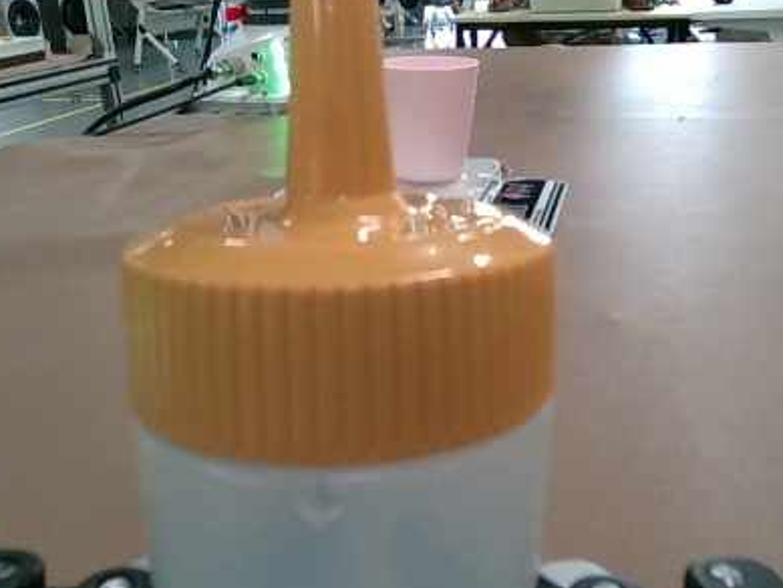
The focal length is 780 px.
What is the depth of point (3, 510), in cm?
29.4
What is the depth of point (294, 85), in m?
0.088
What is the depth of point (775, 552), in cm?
26.0
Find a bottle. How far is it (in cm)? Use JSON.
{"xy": [341, 337], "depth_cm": 6.9}
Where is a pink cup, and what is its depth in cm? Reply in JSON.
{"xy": [431, 91], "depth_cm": 53.2}
